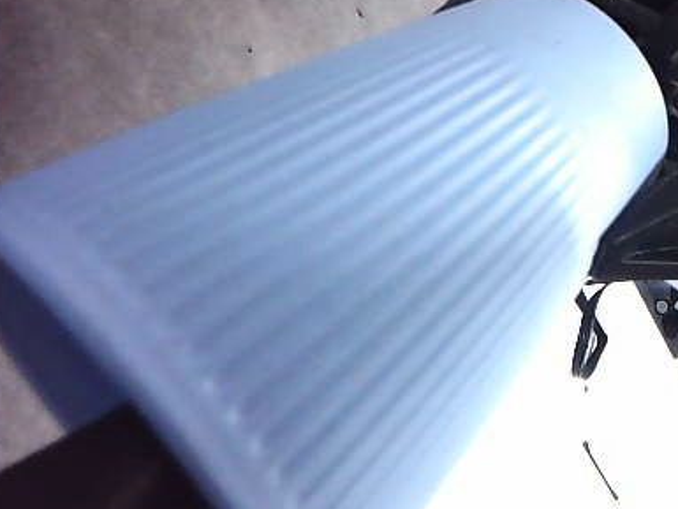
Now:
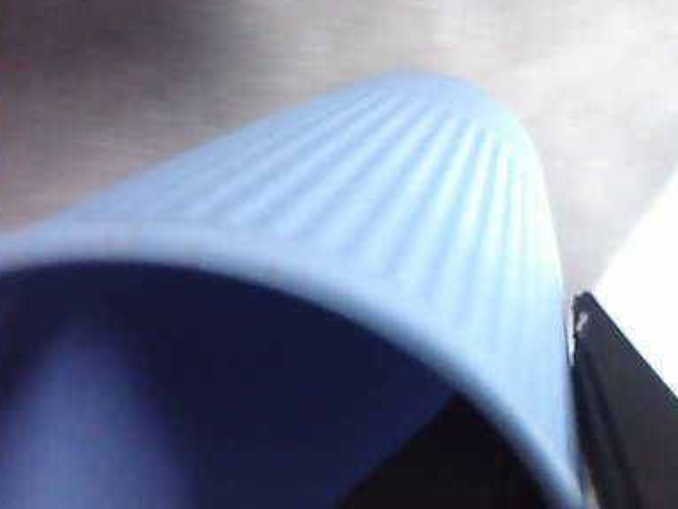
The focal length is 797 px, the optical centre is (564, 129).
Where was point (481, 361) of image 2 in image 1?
moved
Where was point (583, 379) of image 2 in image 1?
on the gripper
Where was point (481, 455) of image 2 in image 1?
on the gripper
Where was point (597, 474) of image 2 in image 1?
on the gripper
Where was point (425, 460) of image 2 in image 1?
on the gripper
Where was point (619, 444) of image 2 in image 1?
on the gripper
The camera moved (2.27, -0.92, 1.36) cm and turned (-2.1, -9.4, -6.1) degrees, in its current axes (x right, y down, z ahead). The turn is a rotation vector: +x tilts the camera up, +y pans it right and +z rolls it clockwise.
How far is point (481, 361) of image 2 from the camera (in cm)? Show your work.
In image 1: it moved, so can't triangulate
Depth by eye ≈ 8.6 cm
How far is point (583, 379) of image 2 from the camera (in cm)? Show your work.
In image 1: it moves with the camera, so can't triangulate
Depth by eye ≈ 9.7 cm
